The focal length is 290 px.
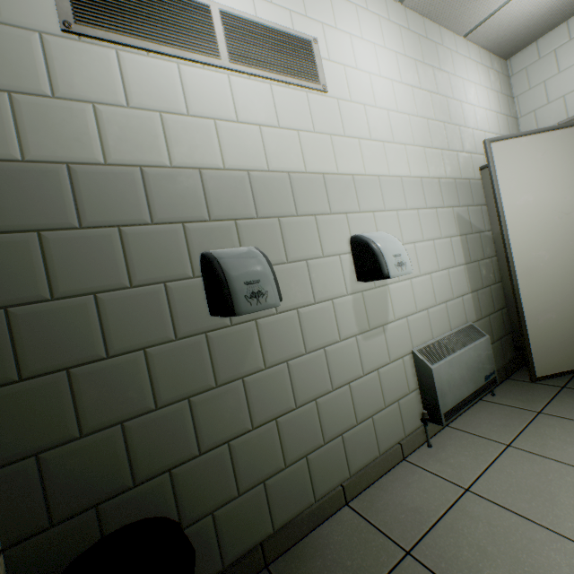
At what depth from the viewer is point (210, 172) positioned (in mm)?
1369

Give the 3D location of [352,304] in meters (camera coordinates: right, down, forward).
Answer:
(0.40, 0.11, 1.75)

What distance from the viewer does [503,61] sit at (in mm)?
3332

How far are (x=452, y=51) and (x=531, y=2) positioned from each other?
731 millimetres

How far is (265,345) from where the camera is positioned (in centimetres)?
143

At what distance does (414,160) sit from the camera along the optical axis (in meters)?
2.23

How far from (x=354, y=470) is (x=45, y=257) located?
181 centimetres

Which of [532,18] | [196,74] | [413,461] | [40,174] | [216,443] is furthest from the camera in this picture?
[532,18]

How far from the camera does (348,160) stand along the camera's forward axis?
6.09ft

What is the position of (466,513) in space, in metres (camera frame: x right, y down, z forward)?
(0.86, 1.08, 1.37)

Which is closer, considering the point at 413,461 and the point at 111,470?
the point at 111,470

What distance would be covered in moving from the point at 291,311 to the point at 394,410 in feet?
3.26

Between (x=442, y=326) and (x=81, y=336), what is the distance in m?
2.27

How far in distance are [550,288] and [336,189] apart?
1717mm

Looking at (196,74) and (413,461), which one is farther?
(413,461)

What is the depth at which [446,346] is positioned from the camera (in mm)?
2051

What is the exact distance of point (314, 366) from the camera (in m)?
1.57

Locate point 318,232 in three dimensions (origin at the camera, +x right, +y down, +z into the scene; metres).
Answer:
(0.19, -0.32, 1.67)

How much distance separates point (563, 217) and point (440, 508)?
2.11 m

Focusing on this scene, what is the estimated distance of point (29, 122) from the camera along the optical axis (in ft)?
3.40

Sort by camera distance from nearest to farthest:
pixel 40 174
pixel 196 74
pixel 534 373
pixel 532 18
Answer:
pixel 40 174 → pixel 196 74 → pixel 534 373 → pixel 532 18

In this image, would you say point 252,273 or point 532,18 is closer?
point 252,273

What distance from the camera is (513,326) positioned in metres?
2.75
